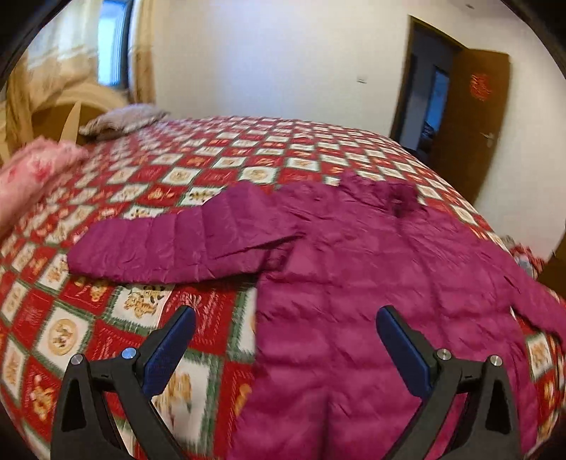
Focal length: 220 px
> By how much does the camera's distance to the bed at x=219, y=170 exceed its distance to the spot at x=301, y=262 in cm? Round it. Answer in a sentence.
Depth difference is 25 centimeters.
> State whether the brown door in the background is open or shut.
Open
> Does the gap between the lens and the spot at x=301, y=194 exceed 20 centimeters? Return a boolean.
True
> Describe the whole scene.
A dark maroon garment with long sleeves lies spread out on a patterned quilt in red, green and cream. Black gripper parts show along the bottom of the view. Behind are pale walls, a window with curtains on the left and a brown door on the right.
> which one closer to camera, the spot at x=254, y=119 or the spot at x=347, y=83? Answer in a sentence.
The spot at x=254, y=119 is in front.
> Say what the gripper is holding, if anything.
Nothing; the grippers look empty
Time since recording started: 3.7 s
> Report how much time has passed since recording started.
3.7 s
